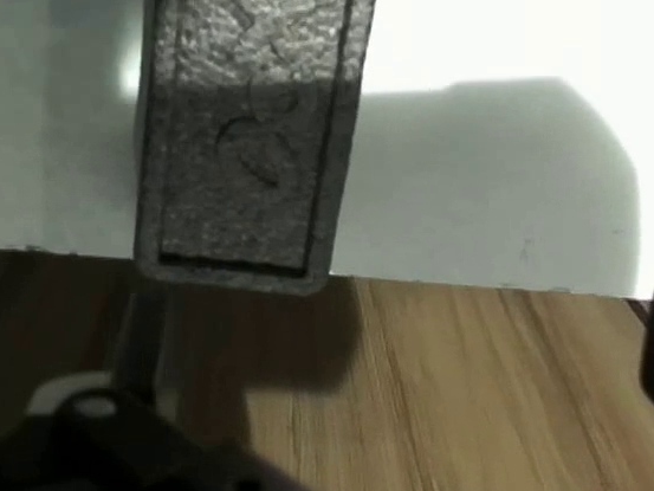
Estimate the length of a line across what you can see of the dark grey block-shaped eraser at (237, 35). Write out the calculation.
Actual span ≈ 5.1 cm
Opposite edges: (151, 27), (365, 49)
Span in pixels = sqrt((365 - 151)^2 + (49 - 27)^2) = 215 px
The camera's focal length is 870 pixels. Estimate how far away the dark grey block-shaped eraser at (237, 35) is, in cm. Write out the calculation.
Distance = focal length * actual span / span in pixels = 870 * 5.1 / 215 = 20.6 cm
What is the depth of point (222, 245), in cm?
22.4
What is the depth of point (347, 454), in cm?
44.1
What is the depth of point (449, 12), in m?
0.220
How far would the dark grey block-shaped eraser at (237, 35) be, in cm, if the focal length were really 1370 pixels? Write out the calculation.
Distance = focal length * actual span / span in pixels = 1370 * 5.1 / 215 = 32.5 cm
